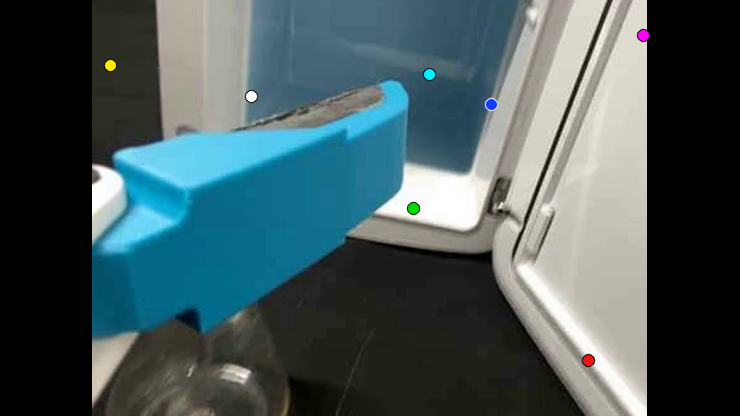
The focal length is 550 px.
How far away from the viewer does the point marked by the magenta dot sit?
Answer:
It's roughly 27.1 cm from the lens.
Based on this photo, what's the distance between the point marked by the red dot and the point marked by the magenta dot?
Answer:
Around 18.3 cm.
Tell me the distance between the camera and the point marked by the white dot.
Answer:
Roughly 47.6 cm.
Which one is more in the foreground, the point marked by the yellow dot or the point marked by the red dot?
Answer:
That would be the point marked by the red dot.
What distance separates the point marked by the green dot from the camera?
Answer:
About 43.0 cm from the camera.
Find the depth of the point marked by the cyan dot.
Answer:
It's 56.3 cm away.
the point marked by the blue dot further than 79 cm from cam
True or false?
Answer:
False
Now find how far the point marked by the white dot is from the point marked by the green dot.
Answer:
Around 17.2 cm, point to point.
